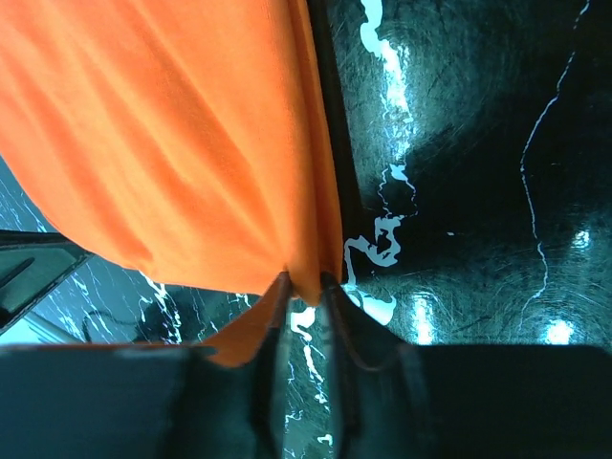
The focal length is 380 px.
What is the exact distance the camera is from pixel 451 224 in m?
0.110

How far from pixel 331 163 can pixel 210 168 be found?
0.049m

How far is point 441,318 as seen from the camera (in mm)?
131

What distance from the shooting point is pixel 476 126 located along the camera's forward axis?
9.2cm

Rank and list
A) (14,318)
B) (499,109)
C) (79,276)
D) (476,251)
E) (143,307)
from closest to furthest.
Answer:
1. (499,109)
2. (476,251)
3. (14,318)
4. (143,307)
5. (79,276)

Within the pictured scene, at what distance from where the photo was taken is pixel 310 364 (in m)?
0.197

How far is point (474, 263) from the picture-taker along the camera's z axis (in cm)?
11.2

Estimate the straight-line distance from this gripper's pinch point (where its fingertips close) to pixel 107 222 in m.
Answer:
0.123

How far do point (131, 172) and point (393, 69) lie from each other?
0.427ft

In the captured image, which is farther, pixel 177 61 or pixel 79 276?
pixel 79 276

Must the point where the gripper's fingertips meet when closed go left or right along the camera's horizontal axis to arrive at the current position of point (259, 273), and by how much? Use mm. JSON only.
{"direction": "left", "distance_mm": 19}

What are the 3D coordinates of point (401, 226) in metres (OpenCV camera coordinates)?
(0.029, -0.002, 0.120)

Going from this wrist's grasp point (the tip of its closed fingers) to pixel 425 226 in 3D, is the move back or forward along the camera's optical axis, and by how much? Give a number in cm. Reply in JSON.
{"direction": "back", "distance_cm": 3.4}

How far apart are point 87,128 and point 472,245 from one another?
0.178 m

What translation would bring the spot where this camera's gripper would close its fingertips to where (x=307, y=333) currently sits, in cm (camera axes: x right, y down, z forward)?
(0.1, 2.9, 3.4)

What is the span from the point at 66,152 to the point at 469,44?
0.651 feet

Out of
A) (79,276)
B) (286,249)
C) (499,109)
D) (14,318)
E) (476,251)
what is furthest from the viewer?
(79,276)

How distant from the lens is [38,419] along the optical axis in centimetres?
3.0

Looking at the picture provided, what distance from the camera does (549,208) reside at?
0.093 m

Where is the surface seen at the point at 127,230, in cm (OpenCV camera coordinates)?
(-9.7, -0.1, 19.8)

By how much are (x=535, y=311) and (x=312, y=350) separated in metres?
0.109

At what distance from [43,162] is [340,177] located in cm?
18.9

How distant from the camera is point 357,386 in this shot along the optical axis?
4.6 centimetres

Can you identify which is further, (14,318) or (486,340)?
(14,318)

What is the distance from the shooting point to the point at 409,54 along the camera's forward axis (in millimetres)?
92

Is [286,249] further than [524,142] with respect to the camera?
Yes

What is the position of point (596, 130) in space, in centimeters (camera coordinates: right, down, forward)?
(6.1, -2.2, 7.9)
